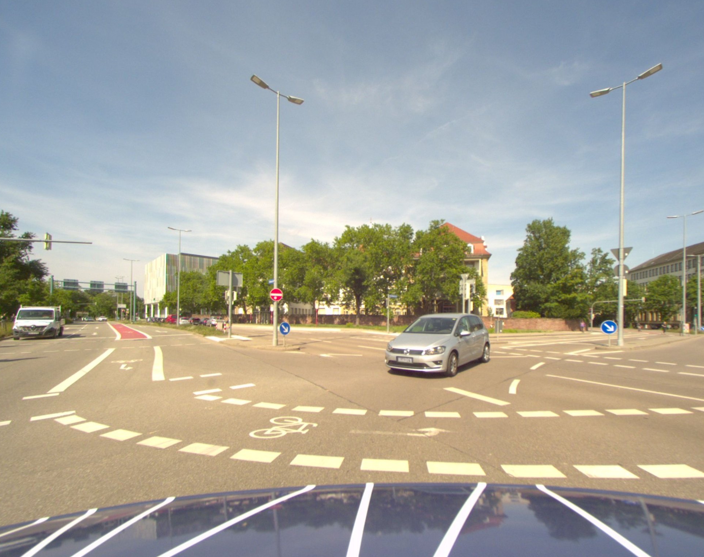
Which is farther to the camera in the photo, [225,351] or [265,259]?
[265,259]

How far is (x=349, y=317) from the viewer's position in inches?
2519

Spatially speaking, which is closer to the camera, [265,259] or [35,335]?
[35,335]

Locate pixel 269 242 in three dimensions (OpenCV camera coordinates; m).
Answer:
(-17.25, -7.29, 73.31)

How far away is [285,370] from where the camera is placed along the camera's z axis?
10017 mm

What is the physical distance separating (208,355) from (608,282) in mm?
66102

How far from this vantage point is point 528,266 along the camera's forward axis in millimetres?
70182

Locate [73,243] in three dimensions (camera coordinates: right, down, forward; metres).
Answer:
(-14.82, -1.77, 19.02)

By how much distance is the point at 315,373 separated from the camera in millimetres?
9308

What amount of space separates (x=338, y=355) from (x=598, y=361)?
9331 millimetres

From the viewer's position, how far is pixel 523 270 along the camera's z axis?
7178cm

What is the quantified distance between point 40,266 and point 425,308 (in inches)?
2693

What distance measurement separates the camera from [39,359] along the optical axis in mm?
13599

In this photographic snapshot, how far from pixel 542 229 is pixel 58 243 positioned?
71.7 meters

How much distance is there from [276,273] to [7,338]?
1620 inches

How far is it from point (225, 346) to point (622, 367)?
17.5m

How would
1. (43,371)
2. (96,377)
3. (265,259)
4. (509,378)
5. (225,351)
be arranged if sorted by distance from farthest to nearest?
1. (265,259)
2. (225,351)
3. (43,371)
4. (96,377)
5. (509,378)

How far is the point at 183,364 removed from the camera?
1168 centimetres

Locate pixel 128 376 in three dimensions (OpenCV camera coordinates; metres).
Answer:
(-6.20, 2.78, 9.39)

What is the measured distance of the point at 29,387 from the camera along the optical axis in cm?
821

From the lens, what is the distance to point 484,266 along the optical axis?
225 feet

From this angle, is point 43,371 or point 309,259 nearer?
point 43,371

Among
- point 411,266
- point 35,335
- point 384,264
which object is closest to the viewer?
point 35,335
